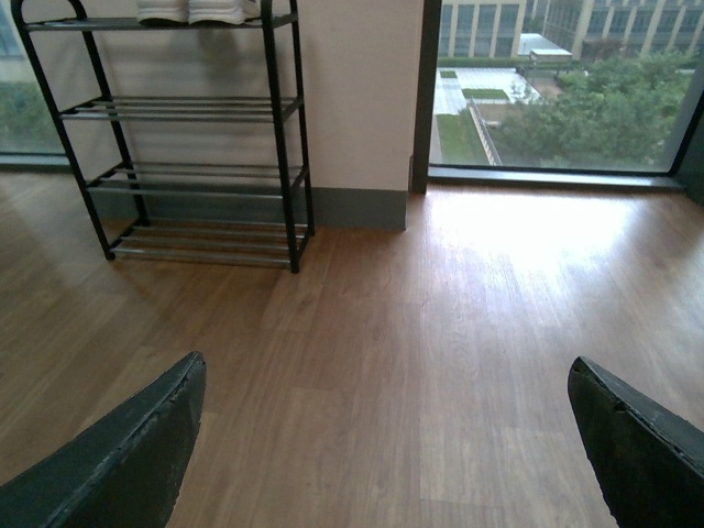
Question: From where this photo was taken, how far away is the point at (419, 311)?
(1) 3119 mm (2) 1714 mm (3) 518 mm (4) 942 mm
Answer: 4

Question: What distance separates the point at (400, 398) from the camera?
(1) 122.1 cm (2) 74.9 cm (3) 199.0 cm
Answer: 2

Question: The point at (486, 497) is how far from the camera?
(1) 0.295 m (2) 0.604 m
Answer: 2

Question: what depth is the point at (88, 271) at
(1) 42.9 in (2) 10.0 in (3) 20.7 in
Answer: 1

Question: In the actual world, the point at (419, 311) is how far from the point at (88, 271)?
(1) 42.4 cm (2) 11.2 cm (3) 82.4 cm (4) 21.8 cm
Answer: 3

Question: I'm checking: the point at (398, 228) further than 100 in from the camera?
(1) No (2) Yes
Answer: 1

